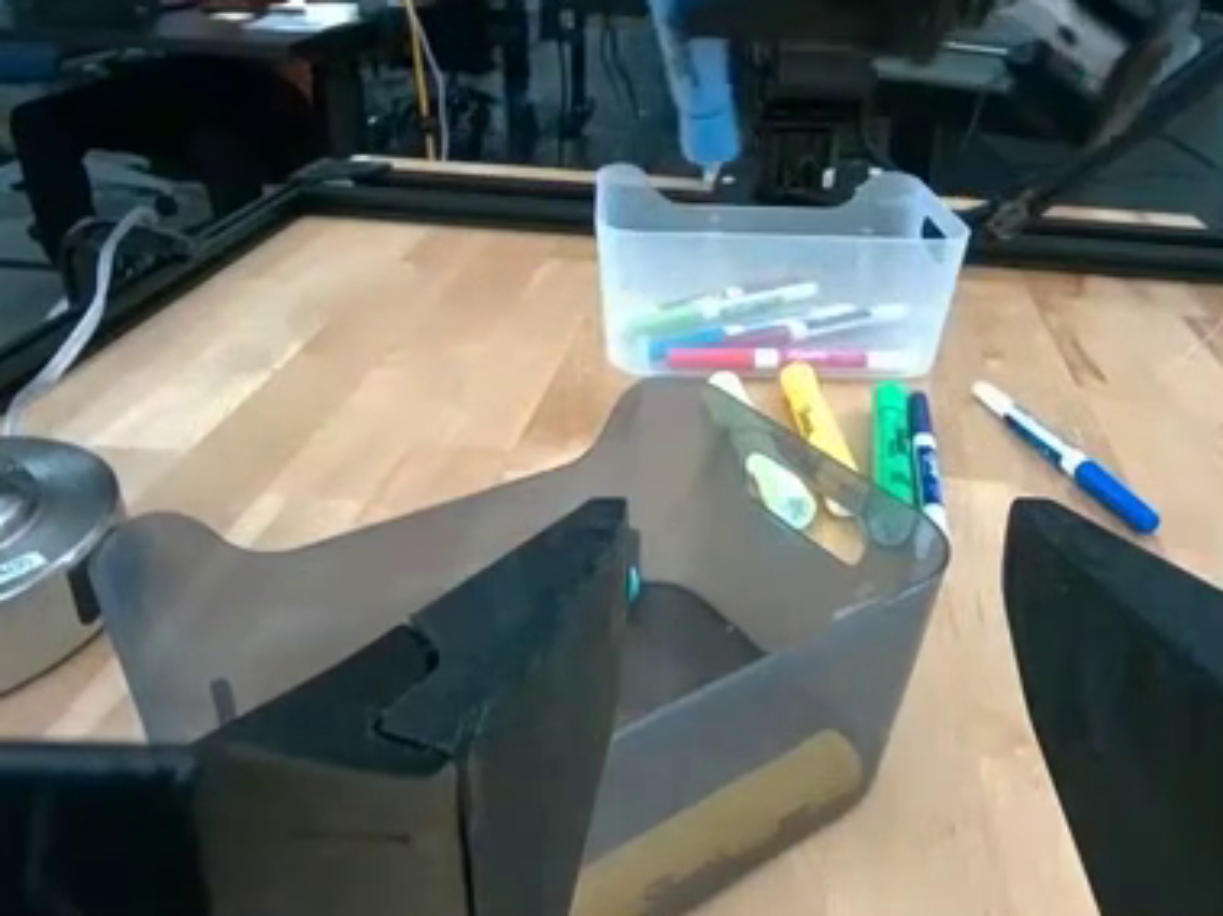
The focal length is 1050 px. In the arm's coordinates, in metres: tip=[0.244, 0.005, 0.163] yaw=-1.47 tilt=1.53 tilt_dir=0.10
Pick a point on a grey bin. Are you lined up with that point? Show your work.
Grey bin: at (730, 617)
Where the gripper would land if it went straight down: below the picture
Error right in the picture ≈ 0.010 m
Error up in the picture ≈ 0.214 m
Picture right, in the arm's axes = (cos(yaw), sin(yaw)) = (cos(-1.47), sin(-1.47)) = (0.101, -0.995)
Picture up, in the arm's axes = (-sin(yaw), cos(yaw)) = (0.995, 0.101)
Move = error right × picture right + error up × picture up = 0.010 × (0.101, -0.995) + 0.214 × (0.995, 0.101) = (0.214, 0.012) m
Target = tip + move = (0.244, 0.005) + (0.214, 0.012) = (0.458, 0.017) m
Distance to move = √(0.214² + 0.012²) = 0.214 m
Lined up (within 0.02 m)? 0.214 ≥ 0.02, so no
